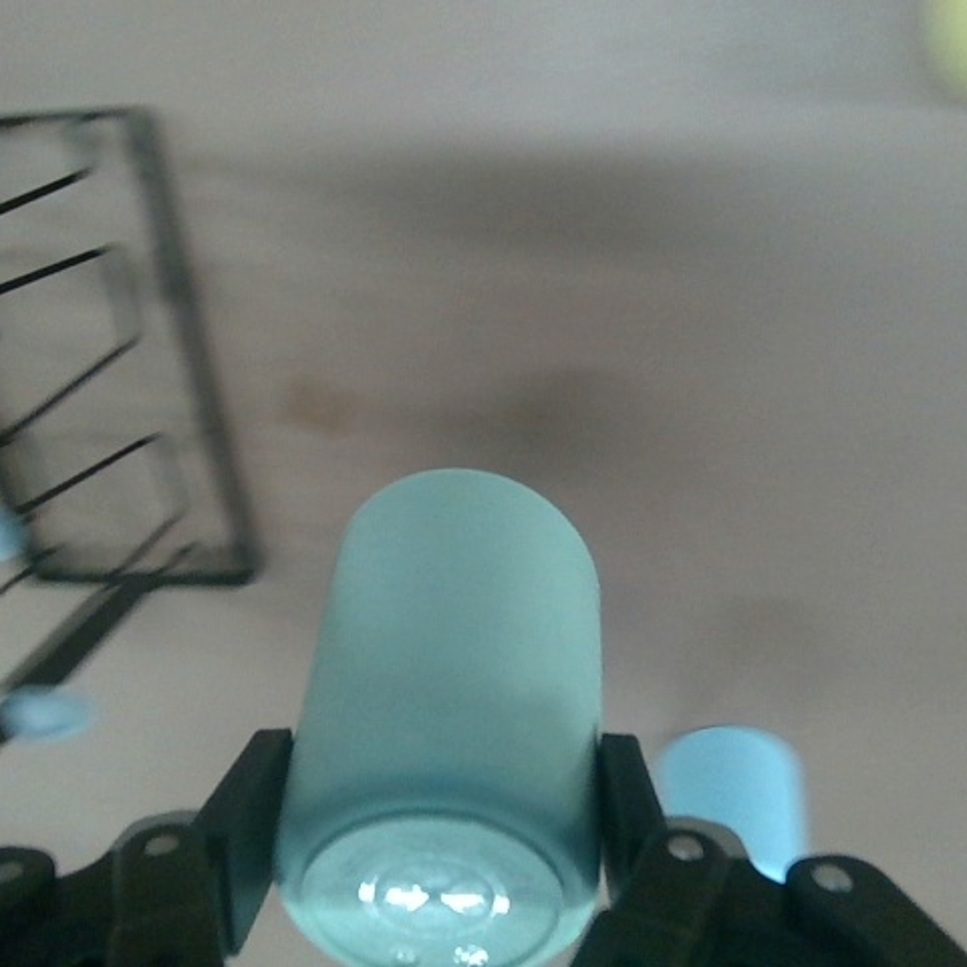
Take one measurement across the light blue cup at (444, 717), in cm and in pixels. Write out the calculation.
Physical size: about 5.4 cm
Edges: (301, 715), (599, 721)
Size in the image = sqrt((599 - 301)^2 + (721 - 715)^2) = 298 px
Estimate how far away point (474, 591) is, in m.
0.148
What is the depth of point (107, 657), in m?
0.458
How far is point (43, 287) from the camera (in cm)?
35.5
